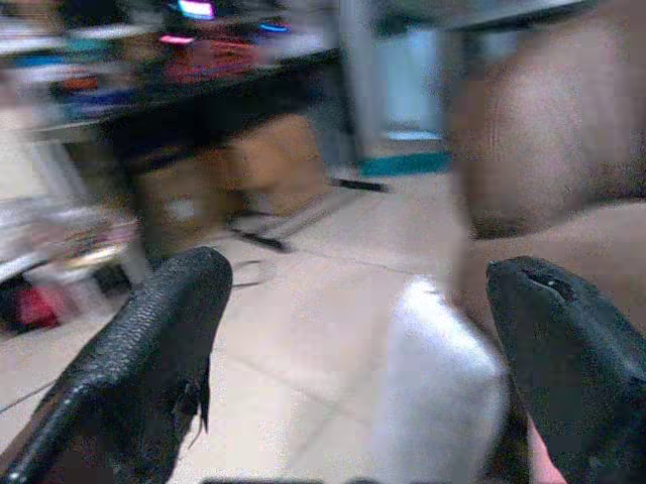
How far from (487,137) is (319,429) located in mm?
693

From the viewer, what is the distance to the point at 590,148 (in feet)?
2.45

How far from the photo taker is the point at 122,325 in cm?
6.5

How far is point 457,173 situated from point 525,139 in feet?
0.41

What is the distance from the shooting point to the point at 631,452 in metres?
0.06

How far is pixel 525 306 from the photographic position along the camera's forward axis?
0.08m

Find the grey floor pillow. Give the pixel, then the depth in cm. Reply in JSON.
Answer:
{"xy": [434, 402], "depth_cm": 56.7}

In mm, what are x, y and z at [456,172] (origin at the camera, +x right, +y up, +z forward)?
(230, 125, 731)

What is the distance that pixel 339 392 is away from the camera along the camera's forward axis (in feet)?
3.23

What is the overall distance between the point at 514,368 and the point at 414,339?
0.55 metres

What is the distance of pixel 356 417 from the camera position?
0.91 m

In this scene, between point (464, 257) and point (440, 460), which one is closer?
point (440, 460)

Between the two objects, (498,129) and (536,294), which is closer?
(536,294)

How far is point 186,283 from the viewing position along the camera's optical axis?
0.249 ft

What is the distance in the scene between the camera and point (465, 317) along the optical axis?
0.65 meters

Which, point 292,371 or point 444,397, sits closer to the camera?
point 444,397

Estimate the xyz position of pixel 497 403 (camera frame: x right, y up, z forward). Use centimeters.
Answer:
(22.0, -21.0, 53.2)

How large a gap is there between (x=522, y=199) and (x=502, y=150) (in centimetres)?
9.3
